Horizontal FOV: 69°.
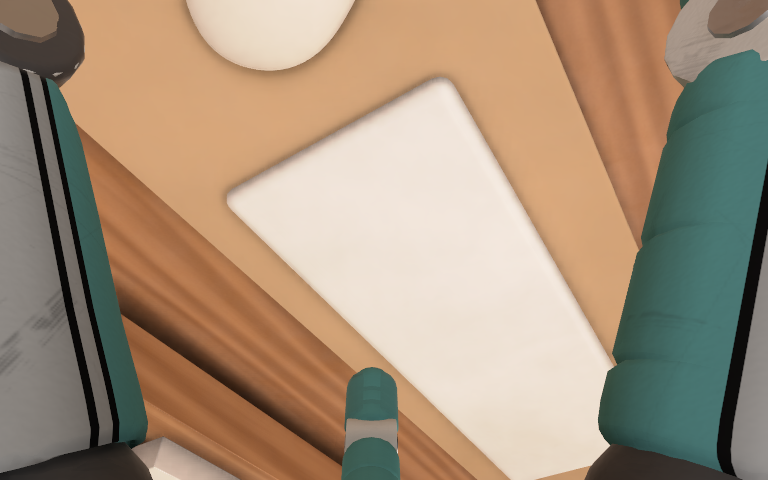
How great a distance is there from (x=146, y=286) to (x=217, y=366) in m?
0.171

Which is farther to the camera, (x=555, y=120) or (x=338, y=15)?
(x=555, y=120)

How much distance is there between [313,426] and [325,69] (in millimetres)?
610

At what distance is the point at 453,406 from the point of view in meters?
0.795

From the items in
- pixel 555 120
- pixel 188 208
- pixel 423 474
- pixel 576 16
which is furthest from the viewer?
pixel 423 474

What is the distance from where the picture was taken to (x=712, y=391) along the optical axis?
42 mm

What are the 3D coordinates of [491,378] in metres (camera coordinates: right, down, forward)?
(0.144, 0.186, 0.748)

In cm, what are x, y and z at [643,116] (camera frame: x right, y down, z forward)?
(23.8, -11.3, 51.2)

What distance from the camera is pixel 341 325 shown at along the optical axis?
693mm

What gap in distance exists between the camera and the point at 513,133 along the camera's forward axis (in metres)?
0.508

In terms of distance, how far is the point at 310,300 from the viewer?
26.01 inches

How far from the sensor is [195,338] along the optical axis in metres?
0.729

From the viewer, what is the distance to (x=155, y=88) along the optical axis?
47.5cm

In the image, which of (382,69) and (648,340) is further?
(382,69)

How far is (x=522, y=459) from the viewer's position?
0.907 m

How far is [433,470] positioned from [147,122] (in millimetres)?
774

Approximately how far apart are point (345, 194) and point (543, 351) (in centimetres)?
34.9

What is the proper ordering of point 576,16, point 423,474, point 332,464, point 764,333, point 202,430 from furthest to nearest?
point 423,474
point 332,464
point 202,430
point 576,16
point 764,333

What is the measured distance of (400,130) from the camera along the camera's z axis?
488mm

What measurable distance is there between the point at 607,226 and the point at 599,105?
14.1 centimetres

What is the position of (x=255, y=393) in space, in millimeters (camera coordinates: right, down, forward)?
(-189, 225, 819)

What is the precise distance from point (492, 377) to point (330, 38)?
1.637 feet

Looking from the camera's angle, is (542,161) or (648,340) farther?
(542,161)
